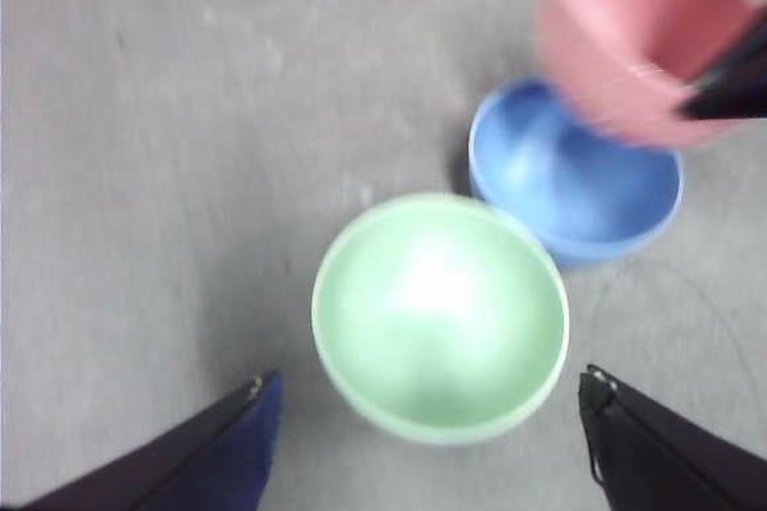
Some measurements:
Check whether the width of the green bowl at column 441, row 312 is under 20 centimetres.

Yep.

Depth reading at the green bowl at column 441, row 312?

The camera is separated from the green bowl at column 441, row 312 by 41.1 centimetres.

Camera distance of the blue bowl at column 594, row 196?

Along the camera's viewing axis, the blue bowl at column 594, row 196 is 46.1 centimetres out.

